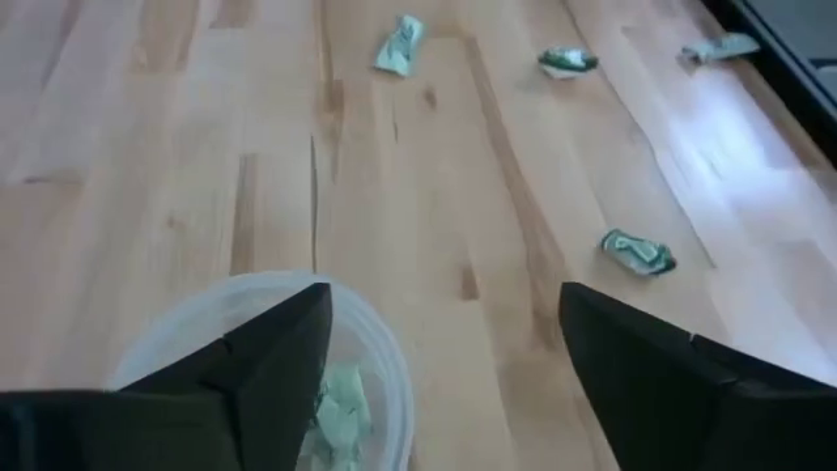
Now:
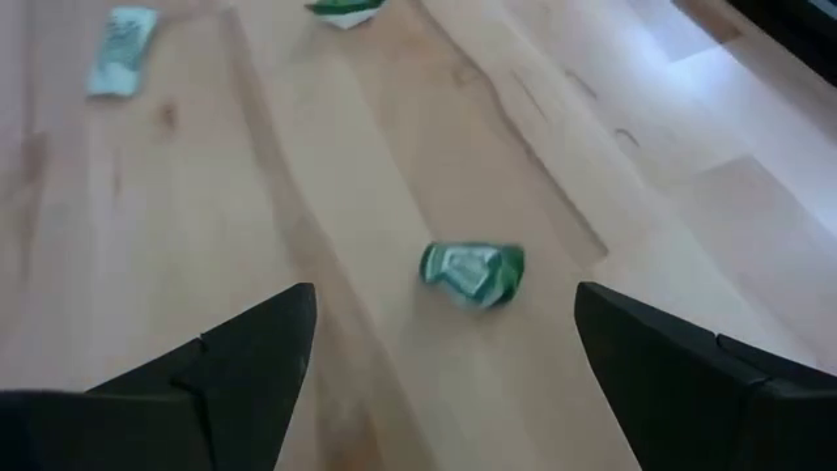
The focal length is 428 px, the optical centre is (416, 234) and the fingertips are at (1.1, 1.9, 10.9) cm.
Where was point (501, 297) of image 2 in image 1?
[663, 268]
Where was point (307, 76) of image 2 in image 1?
[528, 103]
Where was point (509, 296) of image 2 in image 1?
[666, 269]
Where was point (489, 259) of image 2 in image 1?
[658, 246]
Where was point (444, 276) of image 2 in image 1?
[626, 247]
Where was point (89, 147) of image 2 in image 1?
[375, 102]
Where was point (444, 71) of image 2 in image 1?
[621, 129]
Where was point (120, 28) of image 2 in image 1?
[405, 28]
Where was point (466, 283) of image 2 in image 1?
[643, 254]
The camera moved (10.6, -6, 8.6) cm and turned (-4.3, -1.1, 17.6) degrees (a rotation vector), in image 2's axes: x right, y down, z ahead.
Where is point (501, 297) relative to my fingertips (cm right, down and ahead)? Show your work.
Match in image 1: (663, 268)
Lens distortion: small
Without the rotation = (663, 268) rotated by (4.3, 1.1, -17.6) degrees = (669, 158)
Disparity in x = 669 - 501 = 168 px
Pixels from centre = 669 - 416 = 253 px
Depth = (focal length · move right - pixels from centre · move ahead) / disparity = (428 · 10.6 - 253 · 8.6) / 168 = (4536.8 - 2175.8) / 168 = 2361 / 168 = 14.1 cm
Right of the camera = (x - centre x) · depth / focal length = (501 - 416) · 14.1 / 428 = 2.8 cm
Down from the camera = (y - centre y) · depth / focal length = (297 - 234) · 14.1 / 428 = 2.1 cm
From the fingertips = (right, down, depth) - fingertips = (2.8, 2.1, 14.1) - (1.1, 1.9, 10.9) = (1.7, 0.2, 3.2) cm
Between the fingers? no
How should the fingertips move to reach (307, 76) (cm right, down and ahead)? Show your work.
Match in image 1: (528, 103)
Lens distortion: small
Without the rotation = (528, 103) rotated by (4.3, 1.1, -17.6) degrees = (489, 36)
Disparity in x = 489 - 307 = 182 px
Pixels from centre = 489 - 416 = 73 px
Depth = (focal length · move right - pixels from centre · move ahead) / disparity = (428 · 10.6 - 73 · 8.6) / 182 = (4536.8 - 627.8) / 182 = 3909 / 182 = 21.5 cm
Right of the camera = (x - centre x) · depth / focal length = (307 - 416) · 21.5 / 428 = -5.5 cm
Down from the camera = (y - centre y) · depth / focal length = (76 - 234) · 21.5 / 428 = -7.9 cm
From the fingertips = (right, down, depth) - fingertips = (-5.5, -7.9, 21.5) - (1.1, 1.9, 10.9) = (-6.6, -9.8, 10.6) cm
Between the fingers? no
